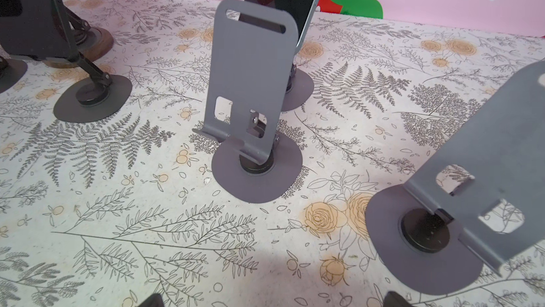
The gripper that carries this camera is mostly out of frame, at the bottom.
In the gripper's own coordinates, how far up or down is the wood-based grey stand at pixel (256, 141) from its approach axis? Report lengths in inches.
up 1.5 inches

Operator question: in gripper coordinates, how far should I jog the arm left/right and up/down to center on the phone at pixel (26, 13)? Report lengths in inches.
left 8.5 inches; up 4.8 inches

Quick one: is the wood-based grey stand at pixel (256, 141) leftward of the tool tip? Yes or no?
yes

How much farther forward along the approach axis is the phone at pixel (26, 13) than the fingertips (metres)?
~0.180 metres

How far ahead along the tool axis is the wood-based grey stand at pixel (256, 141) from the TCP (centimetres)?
~9.0 centimetres

